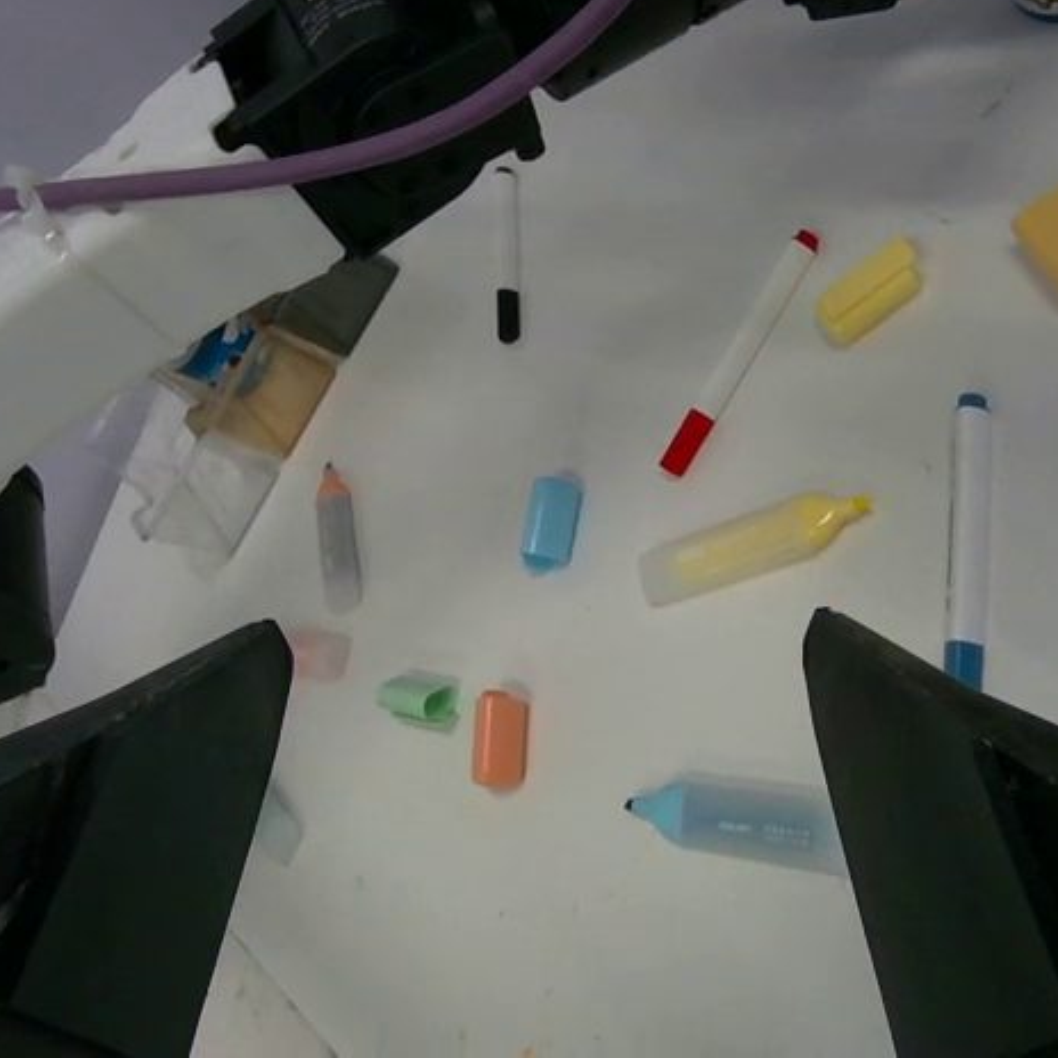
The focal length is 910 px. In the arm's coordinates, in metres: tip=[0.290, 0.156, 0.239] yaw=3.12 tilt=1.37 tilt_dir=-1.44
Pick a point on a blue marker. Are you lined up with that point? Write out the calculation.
Blue marker: pixel (778, 824)
Going straight down, the gripper lands at: (952, 790)
Offset right in the picture ≈ -0.062 m
Offset up in the picture ≈ -0.006 m
Picture right, in the arm's axes = (cos(yaw), sin(yaw)) = (cos(3.12), sin(3.12)) = (-1.000, 0.022)
Picture up, in the arm's axes = (-sin(yaw), cos(yaw)) = (-0.022, -1.000)
Move = offset right × picture right + offset up × picture up = -0.062 × (-1.000, 0.022) + (-0.006) × (-0.022, -1.000) = (0.062, 0.005) m
New position = tip + move = (0.290, 0.156) + (0.062, 0.005) = (0.352, 0.161) m
Distance to move = √(0.062² + 0.005²) = 0.062 m
Lined up (within 0.02 m)? 0.062 ≥ 0.02, so no
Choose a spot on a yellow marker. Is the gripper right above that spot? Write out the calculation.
Yellow marker: pixel (883, 283)
Going straight down, the gripper lands at: (952, 790)
Offset right in the picture ≈ 0.017 m (as if seen from straight overhead; perspective puts the point's pixel left of the landing spot)
Offset up in the picture ≈ 0.190 m
Picture right, in the arm's axes = (cos(yaw), sin(yaw)) = (cos(3.12), sin(3.12)) = (-1.000, 0.022)
Picture up, in the arm's axes = (-sin(yaw), cos(yaw)) = (-0.022, -1.000)
Move = offset right × picture right + offset up × picture up = 0.017 × (-1.000, 0.022) + 0.190 × (-0.022, -1.000) = (-0.021, -0.190) m
New position = tip + move = (0.290, 0.156) + (-0.021, -0.190) = (0.269, -0.034) m
Distance to move = √((-0.021)² + (-0.190)²) = 0.191 m
Lined up (within 0.02 m)? 0.191 ≥ 0.02, so no
